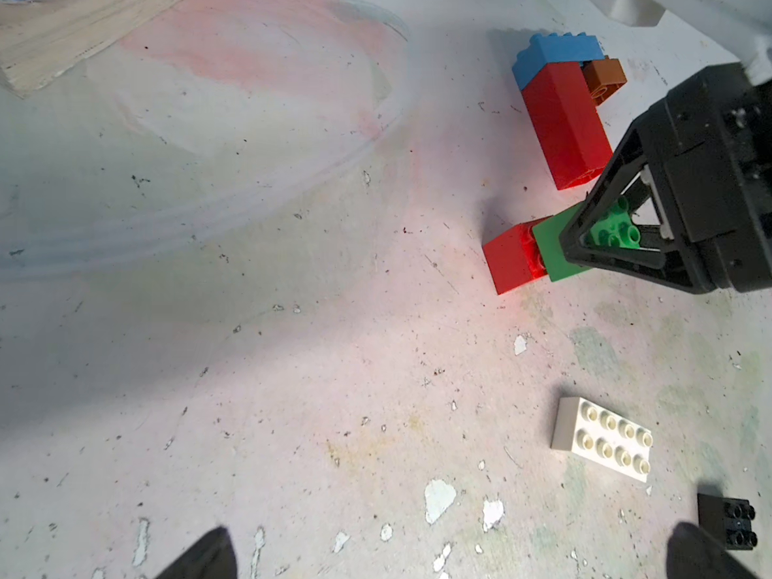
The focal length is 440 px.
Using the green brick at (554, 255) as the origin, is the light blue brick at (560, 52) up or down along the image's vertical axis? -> Up.
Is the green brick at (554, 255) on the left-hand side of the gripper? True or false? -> False.
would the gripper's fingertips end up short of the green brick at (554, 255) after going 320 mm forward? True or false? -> False.
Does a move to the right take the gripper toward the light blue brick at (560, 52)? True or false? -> True.
